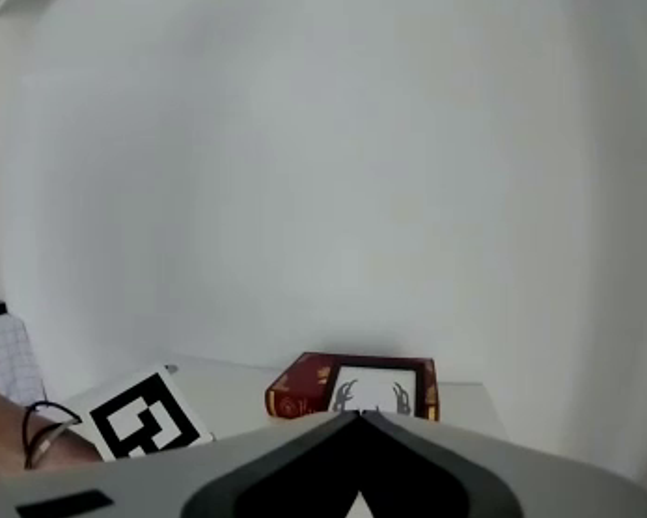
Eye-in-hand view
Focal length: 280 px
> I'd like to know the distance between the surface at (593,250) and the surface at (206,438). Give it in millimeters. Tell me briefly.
It comes to 627 mm.
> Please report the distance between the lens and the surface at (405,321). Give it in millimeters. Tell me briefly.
Its depth is about 511 mm.
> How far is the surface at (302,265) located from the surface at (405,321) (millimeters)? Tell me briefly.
About 232 mm apart.
